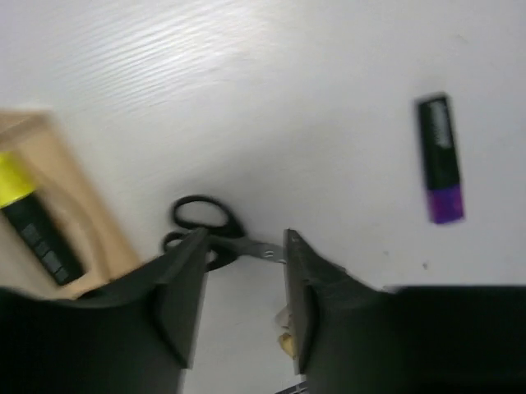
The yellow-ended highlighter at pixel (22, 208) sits 18 cm from the gripper's fingertips.
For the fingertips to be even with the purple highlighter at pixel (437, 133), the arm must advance 11 cm.
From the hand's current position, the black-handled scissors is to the left.
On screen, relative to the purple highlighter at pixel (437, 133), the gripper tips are lower.
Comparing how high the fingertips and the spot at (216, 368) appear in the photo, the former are higher.
